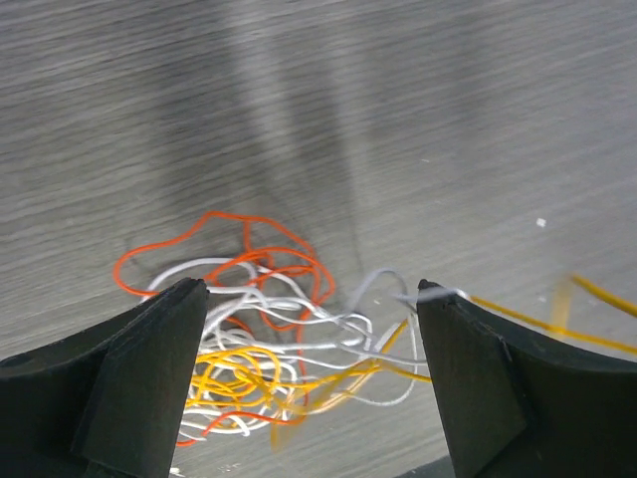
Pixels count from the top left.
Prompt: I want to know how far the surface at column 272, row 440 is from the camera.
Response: Roughly 25.6 cm from the viewpoint.

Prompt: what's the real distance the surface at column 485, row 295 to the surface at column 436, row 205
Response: 8.0 cm

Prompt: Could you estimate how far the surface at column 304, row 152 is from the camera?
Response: Somewhere near 18.3 cm.

